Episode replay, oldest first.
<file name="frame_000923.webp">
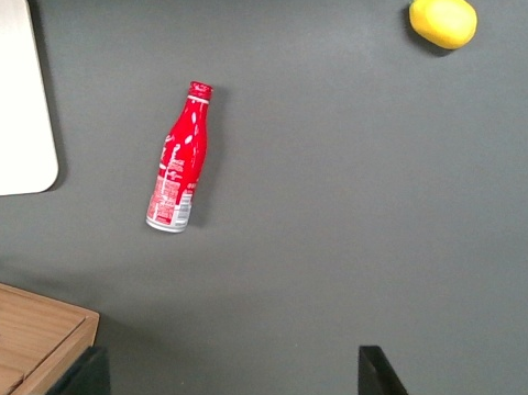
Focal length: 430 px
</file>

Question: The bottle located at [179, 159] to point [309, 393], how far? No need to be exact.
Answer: Approximately 391 mm.

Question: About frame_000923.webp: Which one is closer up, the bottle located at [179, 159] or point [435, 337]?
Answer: The bottle located at [179, 159].

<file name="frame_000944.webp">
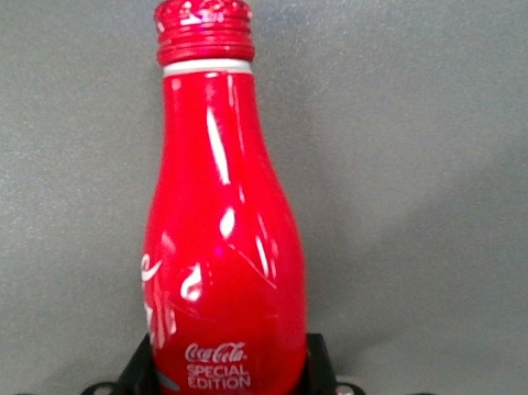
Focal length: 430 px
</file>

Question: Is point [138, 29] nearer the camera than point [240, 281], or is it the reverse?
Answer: Point [240, 281].

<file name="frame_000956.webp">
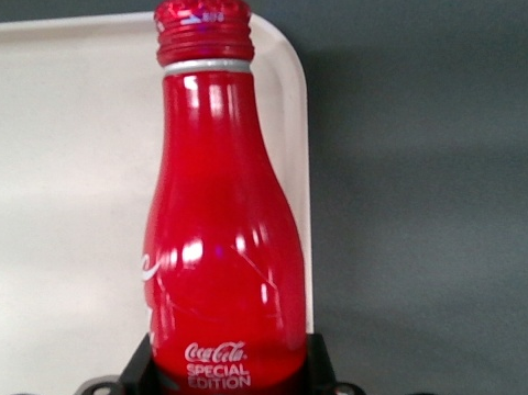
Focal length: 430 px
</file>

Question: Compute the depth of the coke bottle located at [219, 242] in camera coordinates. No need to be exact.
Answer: Approximately 116 mm.

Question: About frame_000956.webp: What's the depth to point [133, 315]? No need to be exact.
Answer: Approximately 199 mm.

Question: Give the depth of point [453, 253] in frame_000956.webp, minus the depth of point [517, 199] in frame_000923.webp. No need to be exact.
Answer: -379 mm.

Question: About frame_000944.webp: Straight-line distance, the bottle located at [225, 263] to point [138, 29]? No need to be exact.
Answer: Approximately 92 mm.

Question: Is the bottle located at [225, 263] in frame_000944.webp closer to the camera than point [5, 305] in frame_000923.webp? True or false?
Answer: True.

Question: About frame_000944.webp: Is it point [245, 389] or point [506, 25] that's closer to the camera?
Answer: Point [245, 389].

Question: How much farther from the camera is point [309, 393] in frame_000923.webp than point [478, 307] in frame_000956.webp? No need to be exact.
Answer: 425 mm.

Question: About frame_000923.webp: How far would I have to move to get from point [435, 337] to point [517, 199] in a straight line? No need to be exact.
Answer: Approximately 222 mm.

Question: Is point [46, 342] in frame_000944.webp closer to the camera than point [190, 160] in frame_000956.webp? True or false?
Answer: False.

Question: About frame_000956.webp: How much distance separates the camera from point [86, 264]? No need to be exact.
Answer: Approximately 198 mm.

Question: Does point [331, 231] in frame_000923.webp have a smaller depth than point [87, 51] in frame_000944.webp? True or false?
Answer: False.

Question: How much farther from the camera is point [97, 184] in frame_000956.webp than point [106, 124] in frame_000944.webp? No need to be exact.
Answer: 40 mm.

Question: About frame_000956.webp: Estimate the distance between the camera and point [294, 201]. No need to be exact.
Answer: Approximately 189 mm.

